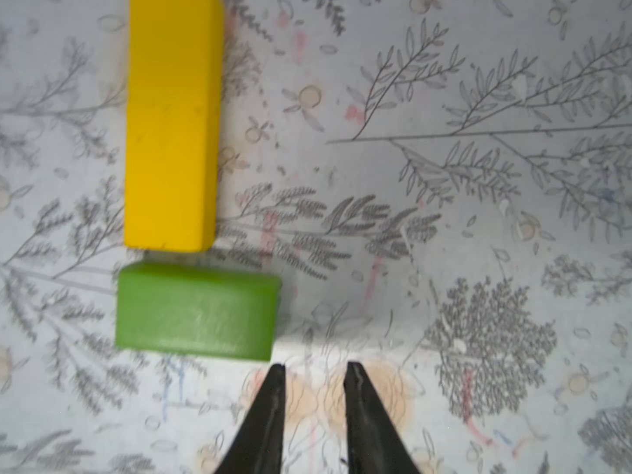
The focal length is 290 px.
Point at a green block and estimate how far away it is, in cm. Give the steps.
Pixel: (186, 309)
Edge pixels: (118, 302), (275, 319)
Span in pixels = √((275 − 118)² + (319 − 302)²) = 158 px
Real span ≈ 5.9 cm
Distance = focal length × real span / span in pixels = 290 × 5.9 / 158 = 10.8 cm
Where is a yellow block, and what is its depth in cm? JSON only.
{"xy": [175, 6], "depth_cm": 10.2}
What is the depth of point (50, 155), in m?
0.12
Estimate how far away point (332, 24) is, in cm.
11.8
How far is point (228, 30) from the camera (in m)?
0.12
